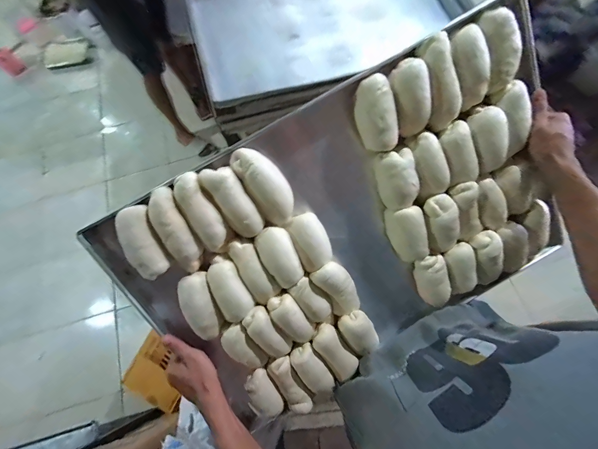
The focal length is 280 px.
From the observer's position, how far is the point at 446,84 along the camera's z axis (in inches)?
15.71

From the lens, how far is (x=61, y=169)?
190.5 centimetres

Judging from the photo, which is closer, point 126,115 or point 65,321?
point 65,321

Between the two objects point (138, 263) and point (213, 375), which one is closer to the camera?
point (138, 263)

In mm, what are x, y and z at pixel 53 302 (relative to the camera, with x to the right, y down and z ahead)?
(-1567, 500, 1795)

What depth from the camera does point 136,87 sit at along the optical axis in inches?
81.90

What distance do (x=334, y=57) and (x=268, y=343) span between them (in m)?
0.747

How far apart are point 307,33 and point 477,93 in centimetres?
55.1

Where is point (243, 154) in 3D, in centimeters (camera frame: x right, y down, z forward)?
(-7.8, -9.8, 39.3)

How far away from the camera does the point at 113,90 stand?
2.036 meters

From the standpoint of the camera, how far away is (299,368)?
0.496m

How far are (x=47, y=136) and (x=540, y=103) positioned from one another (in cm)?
277.1

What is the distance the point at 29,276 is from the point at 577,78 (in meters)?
3.267

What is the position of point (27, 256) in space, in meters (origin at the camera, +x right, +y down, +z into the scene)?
(-1.700, 0.201, 1.758)

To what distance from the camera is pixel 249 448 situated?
407 mm

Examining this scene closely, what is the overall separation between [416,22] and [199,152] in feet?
4.575

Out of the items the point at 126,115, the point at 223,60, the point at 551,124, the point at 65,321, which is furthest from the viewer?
the point at 126,115

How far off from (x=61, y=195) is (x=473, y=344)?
2416 millimetres

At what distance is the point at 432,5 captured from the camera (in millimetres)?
792

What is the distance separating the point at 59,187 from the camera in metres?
1.885

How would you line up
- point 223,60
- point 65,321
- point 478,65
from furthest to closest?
point 65,321
point 223,60
point 478,65

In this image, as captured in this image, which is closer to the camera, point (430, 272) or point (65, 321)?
point (430, 272)

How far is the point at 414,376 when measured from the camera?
327 millimetres
